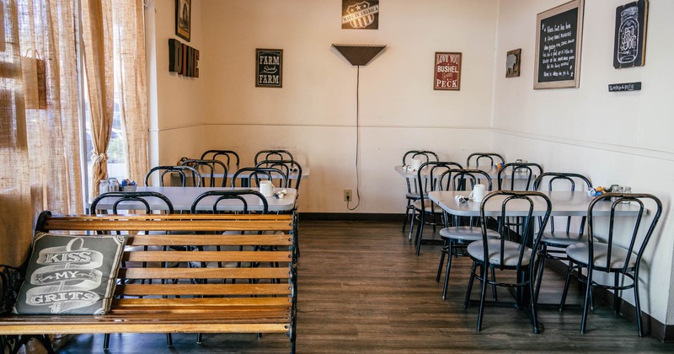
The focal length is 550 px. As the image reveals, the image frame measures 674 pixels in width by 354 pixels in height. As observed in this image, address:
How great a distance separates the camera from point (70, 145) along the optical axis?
3.10 meters

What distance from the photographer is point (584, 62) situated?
439cm

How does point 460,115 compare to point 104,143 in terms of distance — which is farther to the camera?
point 460,115

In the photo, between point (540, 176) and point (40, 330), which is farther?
point (540, 176)

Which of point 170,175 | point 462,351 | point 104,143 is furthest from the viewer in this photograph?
point 170,175

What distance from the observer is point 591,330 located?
3412 millimetres

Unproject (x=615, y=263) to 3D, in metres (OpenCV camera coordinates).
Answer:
(1.70, 0.53, 3.38)

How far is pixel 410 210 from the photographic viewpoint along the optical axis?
22.1 feet

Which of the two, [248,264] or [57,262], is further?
[248,264]

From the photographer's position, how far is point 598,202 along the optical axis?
362 centimetres

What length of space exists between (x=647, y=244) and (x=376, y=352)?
1.86m

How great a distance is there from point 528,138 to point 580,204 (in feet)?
6.05

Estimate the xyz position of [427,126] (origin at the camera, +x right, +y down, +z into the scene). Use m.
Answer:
(1.06, -0.58, 6.45)

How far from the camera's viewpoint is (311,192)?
650 cm

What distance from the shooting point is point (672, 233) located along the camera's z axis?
325 centimetres

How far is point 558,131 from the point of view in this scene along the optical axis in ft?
15.6

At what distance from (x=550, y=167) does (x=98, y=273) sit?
3.82 m

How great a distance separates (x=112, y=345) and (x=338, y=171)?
3.75 m

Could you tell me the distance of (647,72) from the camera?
3547mm

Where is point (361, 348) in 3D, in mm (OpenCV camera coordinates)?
(133, 953, 3074)

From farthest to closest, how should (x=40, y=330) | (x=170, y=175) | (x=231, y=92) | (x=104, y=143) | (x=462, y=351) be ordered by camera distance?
(x=231, y=92) > (x=170, y=175) > (x=104, y=143) > (x=462, y=351) > (x=40, y=330)

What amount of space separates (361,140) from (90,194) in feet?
11.3

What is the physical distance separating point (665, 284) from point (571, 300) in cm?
75
